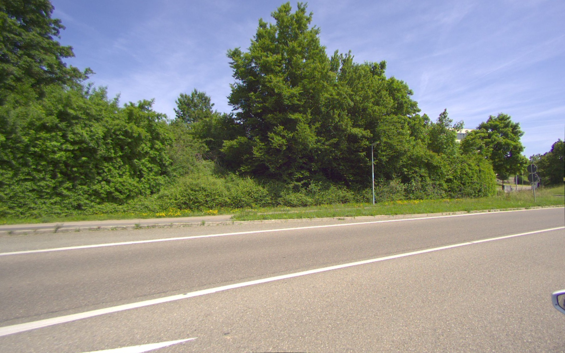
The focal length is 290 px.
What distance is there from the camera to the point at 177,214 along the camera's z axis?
1267 centimetres

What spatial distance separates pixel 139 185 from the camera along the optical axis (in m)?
13.4

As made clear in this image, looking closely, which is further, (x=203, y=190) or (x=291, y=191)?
(x=291, y=191)

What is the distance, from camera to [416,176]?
24617 mm

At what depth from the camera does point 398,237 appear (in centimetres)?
740

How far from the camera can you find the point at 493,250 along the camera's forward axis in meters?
6.18

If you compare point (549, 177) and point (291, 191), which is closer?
point (291, 191)

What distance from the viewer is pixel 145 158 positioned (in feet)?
44.9

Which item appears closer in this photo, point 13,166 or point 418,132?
point 13,166

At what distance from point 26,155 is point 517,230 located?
656 inches

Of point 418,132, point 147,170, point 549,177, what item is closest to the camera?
point 147,170

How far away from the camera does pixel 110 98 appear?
1421 cm

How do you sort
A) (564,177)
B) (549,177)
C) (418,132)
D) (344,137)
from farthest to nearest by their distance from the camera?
1. (549,177)
2. (564,177)
3. (418,132)
4. (344,137)

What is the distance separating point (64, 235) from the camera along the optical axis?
7494mm

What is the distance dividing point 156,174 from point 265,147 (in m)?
6.19

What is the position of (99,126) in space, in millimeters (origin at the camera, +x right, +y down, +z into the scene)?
(-7554, -2060, 11828)

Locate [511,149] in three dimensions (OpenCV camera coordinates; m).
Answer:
(26.43, -3.23, 33.85)

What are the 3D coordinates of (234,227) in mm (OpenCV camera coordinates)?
(-1523, 1432, 8829)

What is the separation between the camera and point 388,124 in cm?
2195

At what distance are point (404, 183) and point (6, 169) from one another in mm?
24358

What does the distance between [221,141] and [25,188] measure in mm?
11028

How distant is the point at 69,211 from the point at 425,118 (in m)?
28.1

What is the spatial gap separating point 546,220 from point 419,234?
280 inches
